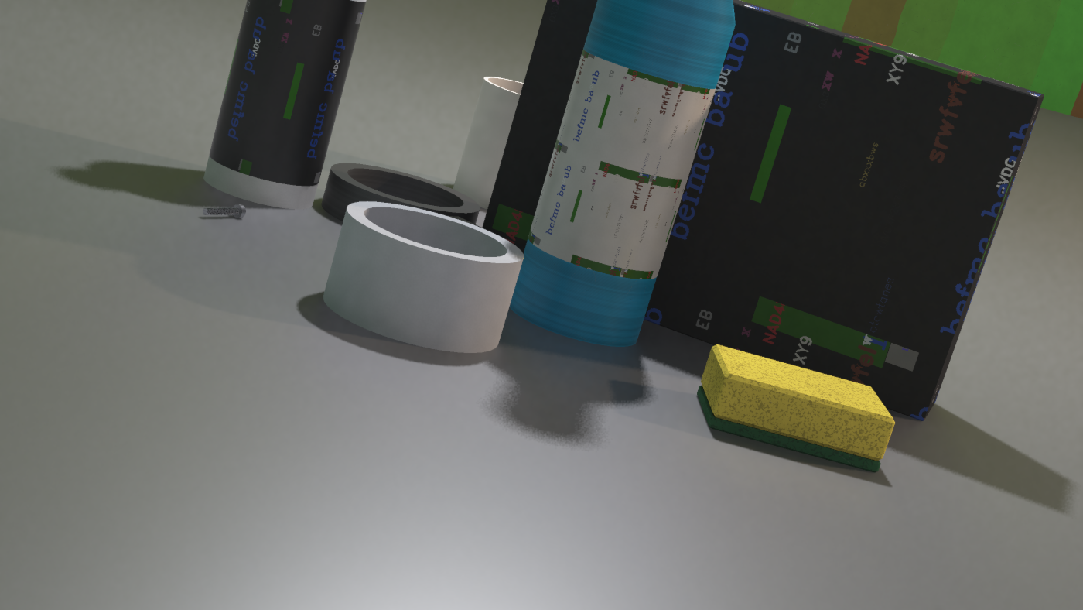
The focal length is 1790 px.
Estimate how far the sponge at (x=794, y=408) lies from the box at (x=810, y=197) in the physical scene. Use cm. -> About 19 centimeters apart.
At what distance from the camera does the sponge at (x=794, y=408) appear? Use cm. -> 89 centimeters or so.
What is the distance between the camera and pixel (x=339, y=295)? Use cm. -> 90 centimeters from the camera.
Estimate how far from the lens pixel (x=921, y=121) is. Use cm. -> It's roughly 101 centimeters from the lens.
What's the depth of the bolt at (x=235, y=211) in this frame? Use cm. -> It's roughly 103 centimeters from the lens.
